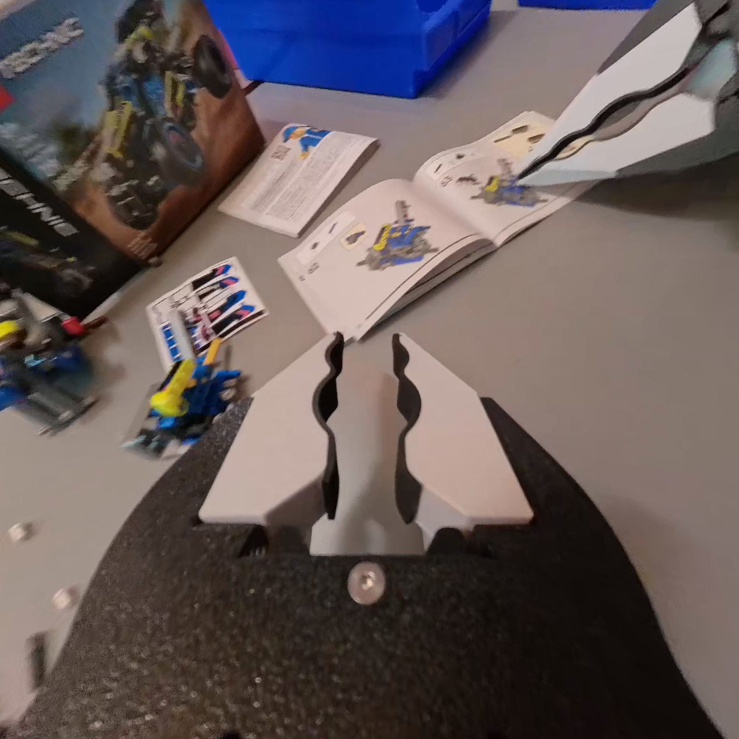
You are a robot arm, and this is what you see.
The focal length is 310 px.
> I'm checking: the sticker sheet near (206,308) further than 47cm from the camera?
No
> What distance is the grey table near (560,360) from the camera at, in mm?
Around 178mm
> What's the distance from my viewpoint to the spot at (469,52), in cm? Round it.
Around 35cm
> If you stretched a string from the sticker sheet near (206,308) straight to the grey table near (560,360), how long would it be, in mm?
Around 253mm
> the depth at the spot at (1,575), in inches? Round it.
Around 7in
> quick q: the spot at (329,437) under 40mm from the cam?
No
